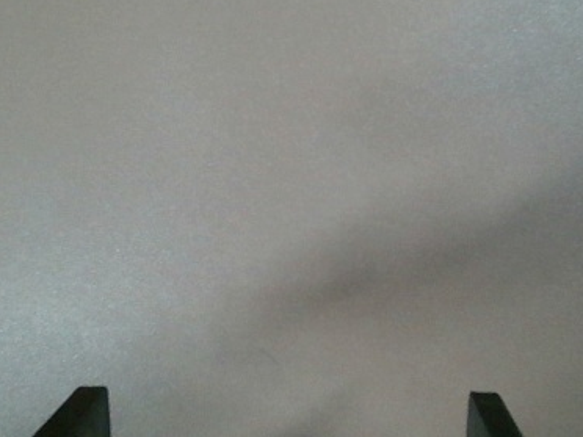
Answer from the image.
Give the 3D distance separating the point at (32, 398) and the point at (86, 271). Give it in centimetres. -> They're about 5.5cm apart.
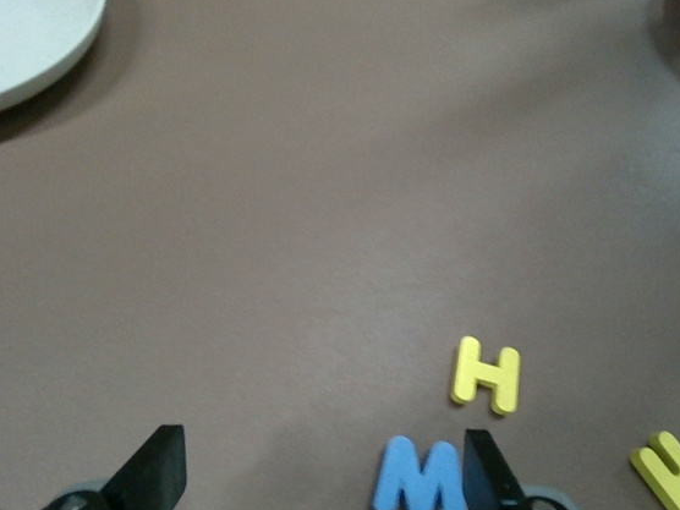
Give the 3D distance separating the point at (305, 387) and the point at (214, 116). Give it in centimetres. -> They're about 17.0cm apart.
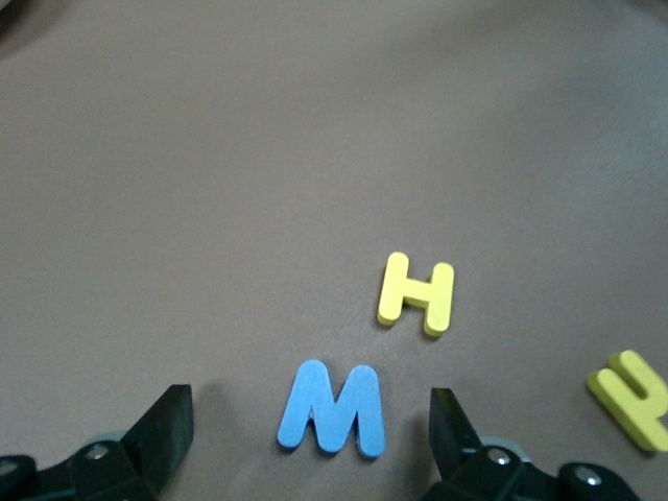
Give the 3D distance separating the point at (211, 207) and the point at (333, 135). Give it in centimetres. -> They're about 7.7cm apart.
